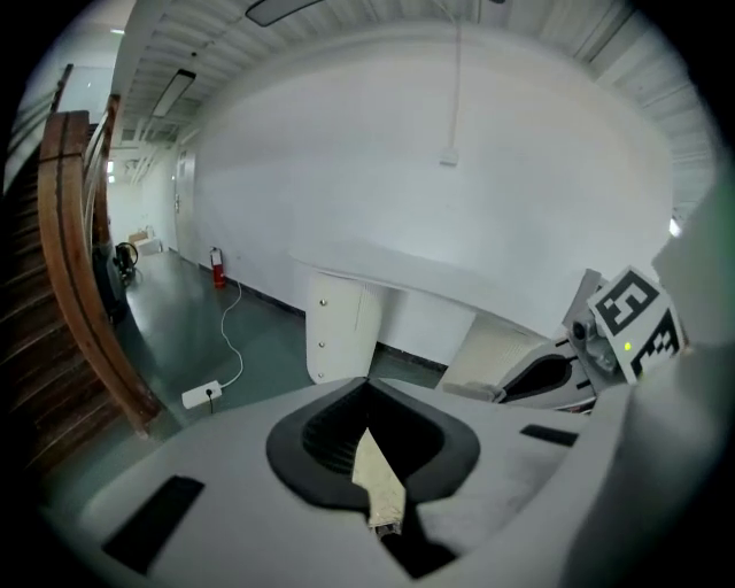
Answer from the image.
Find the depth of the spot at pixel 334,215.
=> 106.3cm
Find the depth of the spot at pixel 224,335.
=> 110.3cm
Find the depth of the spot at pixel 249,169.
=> 117.0cm
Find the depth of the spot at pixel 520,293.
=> 81.1cm
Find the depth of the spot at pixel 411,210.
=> 89.4cm
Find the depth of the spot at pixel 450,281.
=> 60.0cm
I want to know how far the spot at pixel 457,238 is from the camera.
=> 85.7cm
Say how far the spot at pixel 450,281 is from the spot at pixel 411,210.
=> 51.4cm
